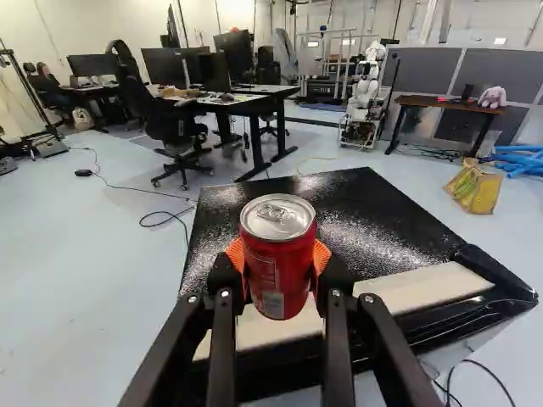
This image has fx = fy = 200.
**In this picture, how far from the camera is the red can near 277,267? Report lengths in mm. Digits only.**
145

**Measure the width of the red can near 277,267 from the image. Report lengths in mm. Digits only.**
50

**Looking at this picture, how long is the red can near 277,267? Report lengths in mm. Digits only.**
110

